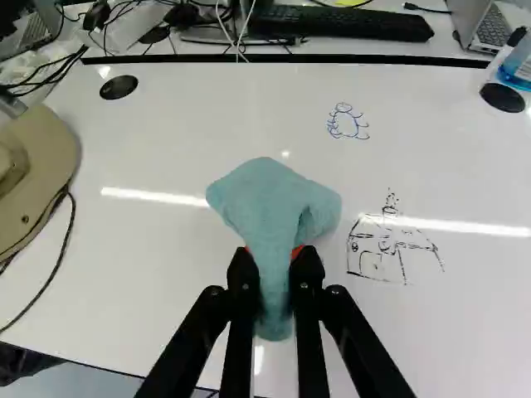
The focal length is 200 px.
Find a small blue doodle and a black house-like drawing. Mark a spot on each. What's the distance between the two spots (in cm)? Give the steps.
Small blue doodle: pixel (348, 123), depth ~ 36.9 cm
Black house-like drawing: pixel (390, 249), depth ~ 26.6 cm
Offset in the image plane ~ 21.5 cm
Depth offset = 36.9 - 26.6 = 10.3 cm
Straight-line distance = sqrt(offset in the image plane**2 + depth offset**2) = sqrt(21.5**2 + 10.3**2) = 23.8 cm
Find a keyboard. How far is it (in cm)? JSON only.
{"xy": [340, 23], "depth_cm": 46.4}
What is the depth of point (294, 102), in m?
0.400
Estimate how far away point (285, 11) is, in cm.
49.4
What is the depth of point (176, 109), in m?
0.407
